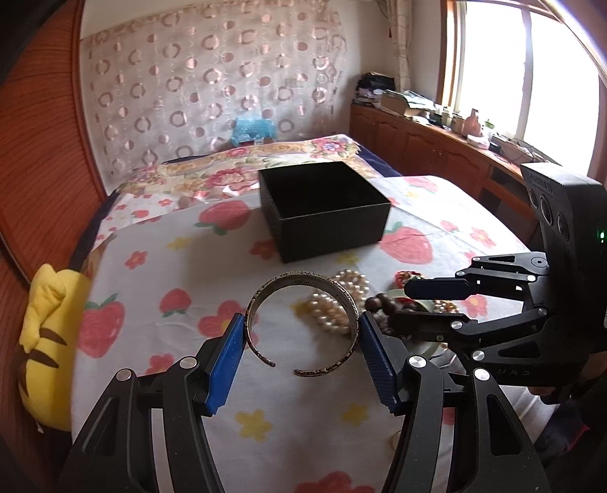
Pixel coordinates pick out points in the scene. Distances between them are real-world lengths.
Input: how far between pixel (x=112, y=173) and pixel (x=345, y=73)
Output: 7.6 feet
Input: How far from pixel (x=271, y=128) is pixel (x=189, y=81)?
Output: 2.8 feet
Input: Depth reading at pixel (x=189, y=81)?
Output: 4.2 feet
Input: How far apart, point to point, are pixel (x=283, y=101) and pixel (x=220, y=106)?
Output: 1.8 feet
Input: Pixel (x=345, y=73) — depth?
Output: 5.4 feet
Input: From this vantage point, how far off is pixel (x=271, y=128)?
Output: 5.9 feet
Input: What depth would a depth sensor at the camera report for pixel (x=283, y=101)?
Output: 5.6 feet
